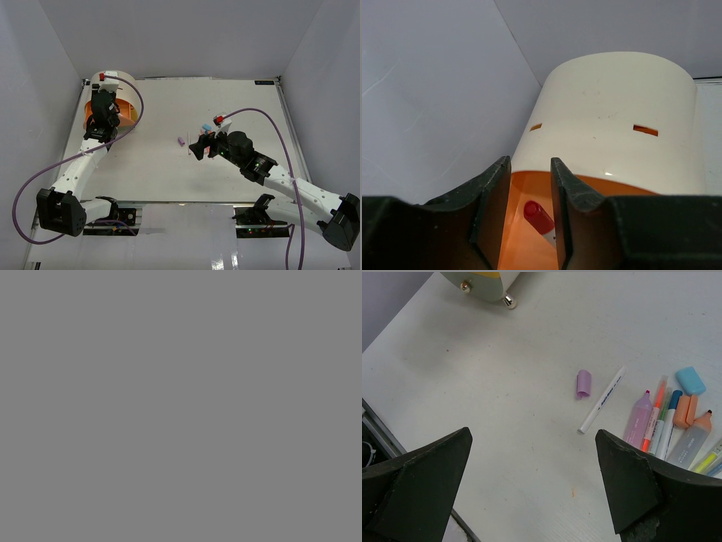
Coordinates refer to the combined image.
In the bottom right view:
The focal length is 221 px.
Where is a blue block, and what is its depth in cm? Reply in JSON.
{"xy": [690, 380], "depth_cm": 29.9}
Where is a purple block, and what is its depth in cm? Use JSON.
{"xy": [583, 382], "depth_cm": 34.3}
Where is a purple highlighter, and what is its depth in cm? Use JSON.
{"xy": [638, 418], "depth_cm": 30.7}
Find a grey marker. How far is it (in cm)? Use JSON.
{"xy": [692, 438], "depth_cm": 28.0}
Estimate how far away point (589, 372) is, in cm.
36.6
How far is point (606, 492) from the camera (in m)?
0.127
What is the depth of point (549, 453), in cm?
34.0
